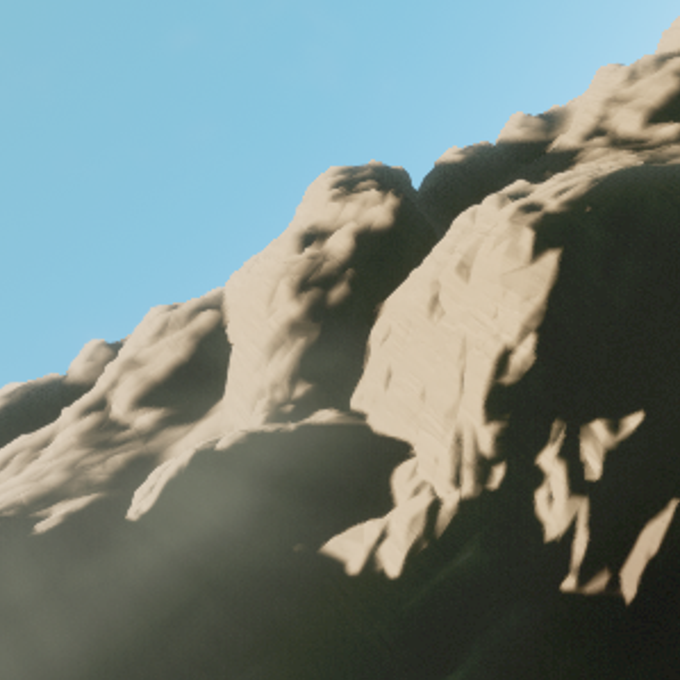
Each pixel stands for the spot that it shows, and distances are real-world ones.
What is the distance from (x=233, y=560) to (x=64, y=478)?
77.8ft

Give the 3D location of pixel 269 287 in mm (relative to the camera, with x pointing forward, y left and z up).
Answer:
(79705, 6653, 5660)

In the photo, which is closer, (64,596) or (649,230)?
(649,230)

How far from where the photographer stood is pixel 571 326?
5174cm

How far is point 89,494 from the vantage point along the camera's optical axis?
7512 centimetres

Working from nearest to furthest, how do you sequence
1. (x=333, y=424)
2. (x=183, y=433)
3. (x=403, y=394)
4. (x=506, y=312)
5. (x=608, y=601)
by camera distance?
(x=608, y=601) < (x=506, y=312) < (x=403, y=394) < (x=333, y=424) < (x=183, y=433)

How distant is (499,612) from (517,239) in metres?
27.3

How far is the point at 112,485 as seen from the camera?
3035 inches

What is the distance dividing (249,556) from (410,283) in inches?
1040

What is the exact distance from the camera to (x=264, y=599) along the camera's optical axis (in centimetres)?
5706

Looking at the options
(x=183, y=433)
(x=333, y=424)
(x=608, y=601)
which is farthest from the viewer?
(x=183, y=433)

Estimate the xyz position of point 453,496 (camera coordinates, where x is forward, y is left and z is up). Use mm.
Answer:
(53134, -8583, -11367)

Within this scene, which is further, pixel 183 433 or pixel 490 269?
pixel 183 433

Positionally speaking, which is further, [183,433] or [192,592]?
[183,433]

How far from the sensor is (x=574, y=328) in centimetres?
5174

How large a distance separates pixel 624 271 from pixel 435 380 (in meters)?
17.4

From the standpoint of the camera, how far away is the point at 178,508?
6666 cm

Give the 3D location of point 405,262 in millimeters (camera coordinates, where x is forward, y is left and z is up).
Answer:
(78181, -7511, 8378)

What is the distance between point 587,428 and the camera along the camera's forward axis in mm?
48920

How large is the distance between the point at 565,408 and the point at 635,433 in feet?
17.0

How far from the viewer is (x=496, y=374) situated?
51.7 m

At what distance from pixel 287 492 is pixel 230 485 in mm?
4801

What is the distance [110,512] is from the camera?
7135 centimetres
